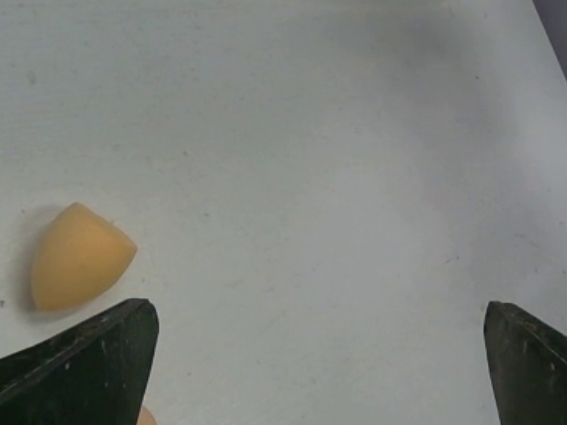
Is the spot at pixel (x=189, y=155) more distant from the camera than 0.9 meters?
No.
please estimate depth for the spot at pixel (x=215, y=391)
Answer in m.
Around 0.335 meters.
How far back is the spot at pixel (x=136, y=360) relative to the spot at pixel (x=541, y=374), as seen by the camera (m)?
Around 0.038 meters.
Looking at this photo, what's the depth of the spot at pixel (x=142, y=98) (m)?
Around 0.366 meters.
